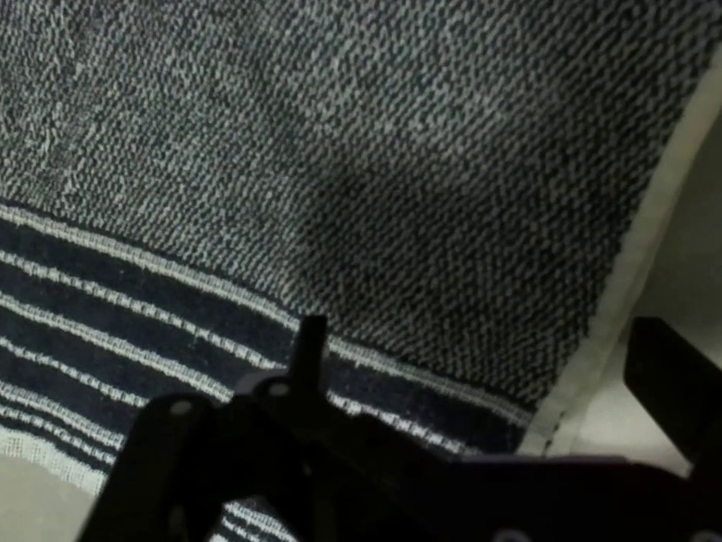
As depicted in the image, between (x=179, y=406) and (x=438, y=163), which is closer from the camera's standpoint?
(x=179, y=406)

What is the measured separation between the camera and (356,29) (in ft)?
0.542

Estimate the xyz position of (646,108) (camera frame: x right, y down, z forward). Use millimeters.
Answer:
(74, -42, 141)

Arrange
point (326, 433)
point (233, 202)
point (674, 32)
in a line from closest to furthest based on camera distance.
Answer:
point (326, 433) → point (674, 32) → point (233, 202)

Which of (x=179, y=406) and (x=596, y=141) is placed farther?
(x=596, y=141)

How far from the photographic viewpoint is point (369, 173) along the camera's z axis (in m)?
0.172

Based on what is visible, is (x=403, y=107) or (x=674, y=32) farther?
(x=403, y=107)

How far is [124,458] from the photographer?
95 mm

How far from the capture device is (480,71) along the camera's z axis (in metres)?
0.155

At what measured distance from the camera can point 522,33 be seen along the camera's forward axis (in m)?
0.150

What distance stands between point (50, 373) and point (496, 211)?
0.645 feet

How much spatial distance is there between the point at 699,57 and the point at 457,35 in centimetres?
6.2

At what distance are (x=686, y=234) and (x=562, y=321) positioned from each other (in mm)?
47

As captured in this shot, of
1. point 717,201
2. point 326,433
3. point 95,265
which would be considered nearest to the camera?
point 326,433

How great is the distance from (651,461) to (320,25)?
0.175 metres

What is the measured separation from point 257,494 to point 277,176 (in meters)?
0.102

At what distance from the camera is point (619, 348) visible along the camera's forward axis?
0.576 ft

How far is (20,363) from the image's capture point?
242 millimetres

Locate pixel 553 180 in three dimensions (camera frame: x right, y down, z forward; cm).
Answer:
(5.4, -2.5, 15.2)

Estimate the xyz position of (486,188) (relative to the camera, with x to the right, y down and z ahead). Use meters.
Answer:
(0.036, -0.024, 0.159)

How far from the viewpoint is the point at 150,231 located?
0.205m

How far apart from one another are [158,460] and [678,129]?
140 millimetres

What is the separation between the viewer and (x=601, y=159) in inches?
5.82
